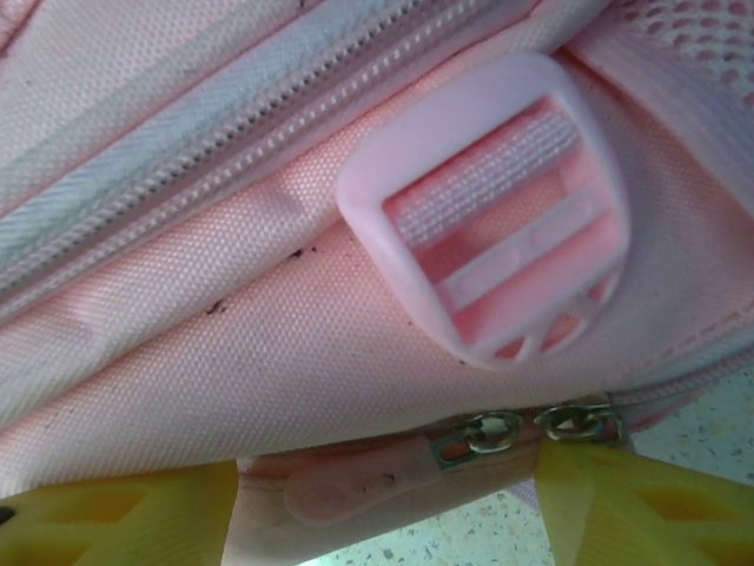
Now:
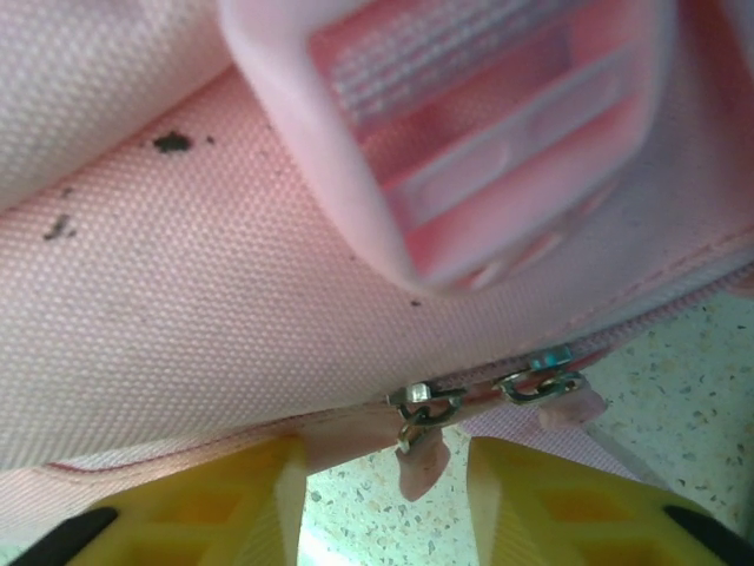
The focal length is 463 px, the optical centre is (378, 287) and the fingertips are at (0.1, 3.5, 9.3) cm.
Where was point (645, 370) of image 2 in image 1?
[693, 433]
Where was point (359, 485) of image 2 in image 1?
[428, 542]
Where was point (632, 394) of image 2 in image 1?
[682, 456]
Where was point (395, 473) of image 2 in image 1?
[460, 531]
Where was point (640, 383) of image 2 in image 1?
[689, 445]
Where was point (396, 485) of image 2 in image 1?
[462, 543]
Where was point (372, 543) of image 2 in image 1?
out of view
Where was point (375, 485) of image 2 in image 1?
[442, 543]
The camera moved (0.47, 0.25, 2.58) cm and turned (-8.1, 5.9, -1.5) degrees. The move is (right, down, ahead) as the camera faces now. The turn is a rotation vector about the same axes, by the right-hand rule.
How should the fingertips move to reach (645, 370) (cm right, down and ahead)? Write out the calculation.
In image 1: (693, 433)
Lens distortion: small
Corrected for the turn = (693, 433) rotated by (8.1, -5.9, 1.5) degrees = (616, 364)
Disparity in x = 616 - 645 = -29 px
Pixels from centre = 616 - 378 = 238 px
Depth = (focal length × move right - pixels from centre × move ahead) / disparity = (463 × 0.47 - 238 × 2.58) / (-29) = (217.61 - 614.04) / (-29) = -396.43 / (-29) = 13.7 cm
Right of the camera = (x - centre x) × depth / focal length = (645 - 378) × 13.7 / 463 = 7.9 cm
Down from the camera = (y - centre y) × depth / focal length = (370 - 287) × 13.7 / 463 = 2.5 cm
Offset = (right, down, depth) - fingertips = (7.9, 2.5, 13.7) - (0.1, 3.5, 9.3) = (7.8, -1.0, 4.4) cm
Would the fingertips close on that exact spot? no
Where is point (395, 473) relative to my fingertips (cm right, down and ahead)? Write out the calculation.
In image 1: (460, 531)
Lens distortion: small
Corrected for the turn = (460, 531) rotated by (8.1, -5.9, 1.5) degrees = (403, 452)
Disparity in y = 452 - 473 = -21 px
Pixels from centre = 452 - 287 = 165 px
Depth = (focal length × move down - pixels from centre × move ahead) / disparity = (463 × 0.25 - 165 × 2.58) / (-21) = (115.75 - 425.7) / (-21) = -309.95 / (-21) = 14.8 cm
Right of the camera = (x - centre x) × depth / focal length = (395 - 378) × 14.8 / 463 = 0.5 cm
Down from the camera = (y - centre y) × depth / focal length = (473 - 287) × 14.8 / 463 = 5.9 cm
Offset = (right, down, depth) - fingertips = (0.5, 5.9, 14.8) - (0.1, 3.5, 9.3) = (0.4, 2.4, 5.5) cm
Would the fingertips close on that exact spot? no
